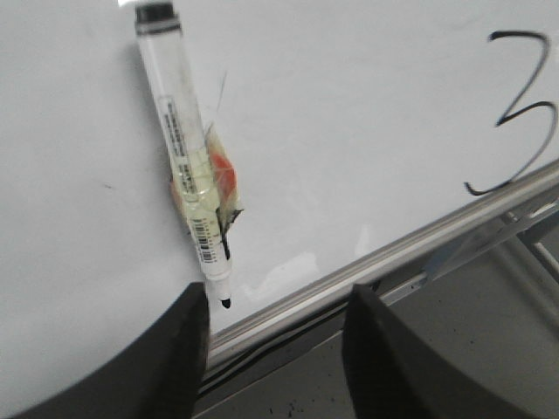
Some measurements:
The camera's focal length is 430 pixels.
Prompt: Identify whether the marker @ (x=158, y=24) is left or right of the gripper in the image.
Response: left

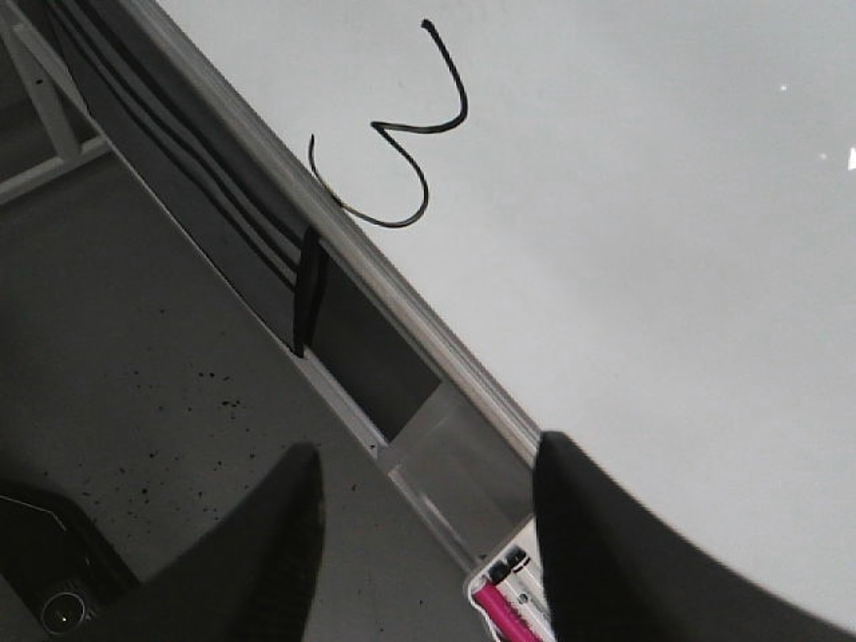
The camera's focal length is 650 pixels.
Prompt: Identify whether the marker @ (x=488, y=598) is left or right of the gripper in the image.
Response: right

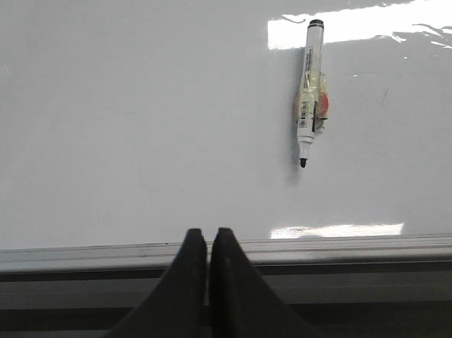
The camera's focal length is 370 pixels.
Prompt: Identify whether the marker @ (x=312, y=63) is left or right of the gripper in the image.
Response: right

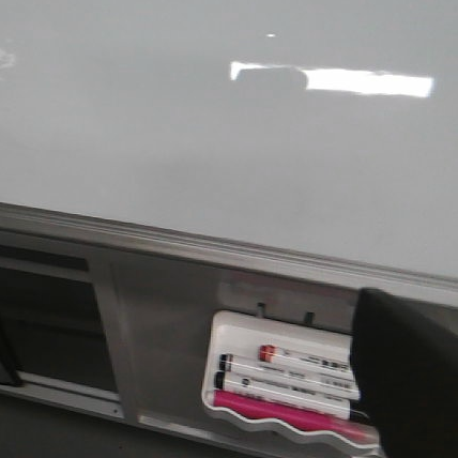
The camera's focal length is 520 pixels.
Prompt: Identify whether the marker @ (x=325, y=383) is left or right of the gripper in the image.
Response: right

